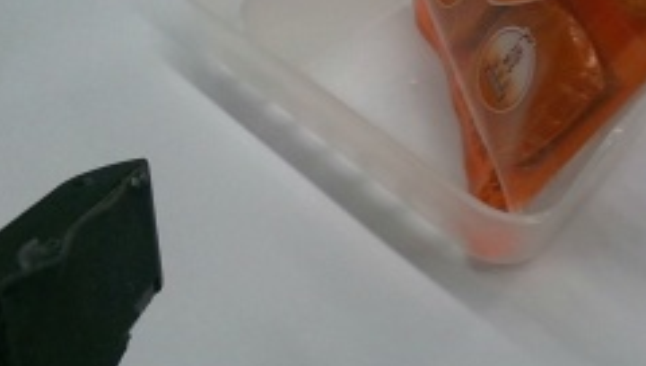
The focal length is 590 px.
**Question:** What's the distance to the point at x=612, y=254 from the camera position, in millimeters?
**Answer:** 243

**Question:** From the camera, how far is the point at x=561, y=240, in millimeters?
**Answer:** 250

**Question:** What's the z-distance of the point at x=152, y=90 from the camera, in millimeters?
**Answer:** 330

